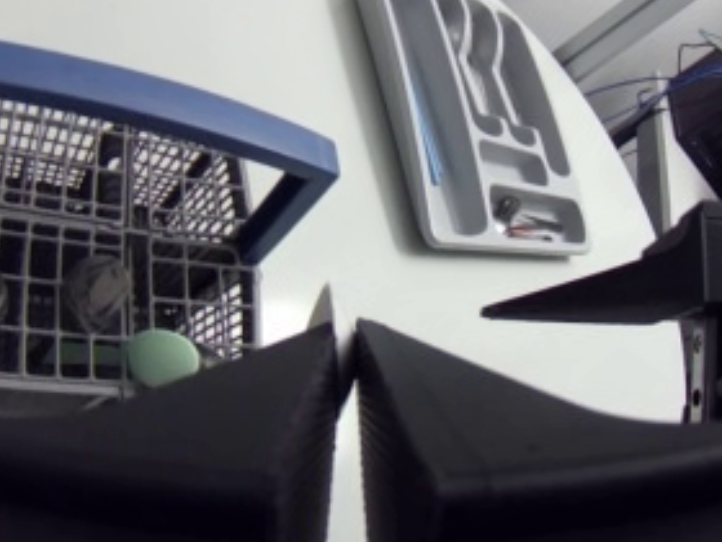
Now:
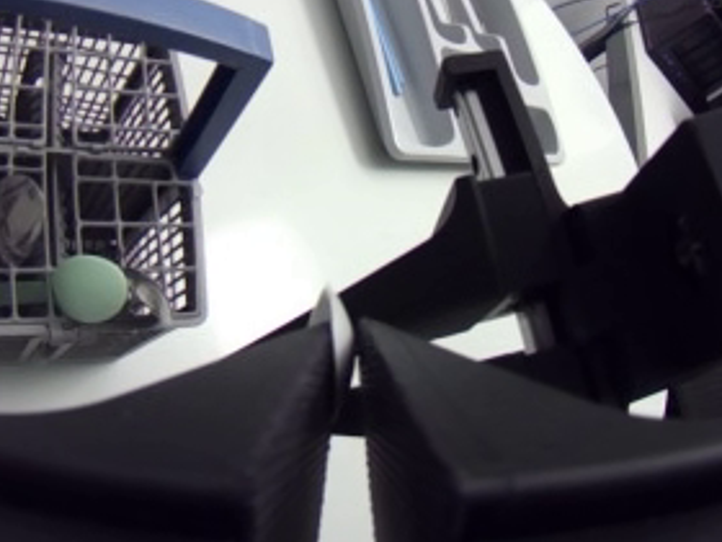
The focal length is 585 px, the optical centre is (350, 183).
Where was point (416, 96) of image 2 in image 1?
[453, 186]
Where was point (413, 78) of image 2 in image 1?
[451, 169]
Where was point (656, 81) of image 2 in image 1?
[683, 166]
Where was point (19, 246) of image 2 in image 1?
[98, 316]
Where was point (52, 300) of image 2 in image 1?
[126, 366]
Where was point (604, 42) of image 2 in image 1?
[635, 128]
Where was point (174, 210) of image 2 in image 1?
[234, 291]
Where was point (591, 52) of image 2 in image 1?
[622, 139]
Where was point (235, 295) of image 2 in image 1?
hidden
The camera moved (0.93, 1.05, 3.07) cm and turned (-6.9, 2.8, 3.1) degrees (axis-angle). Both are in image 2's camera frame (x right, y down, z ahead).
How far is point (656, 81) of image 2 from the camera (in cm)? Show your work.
Same point in image 1: (683, 166)
Lens distortion: too large to triangulate
Depth by eye ≈ 118.6 cm
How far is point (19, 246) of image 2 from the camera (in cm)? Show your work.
Same point in image 1: (98, 316)
Lens distortion: too large to triangulate
Depth by eye ≈ 18.8 cm
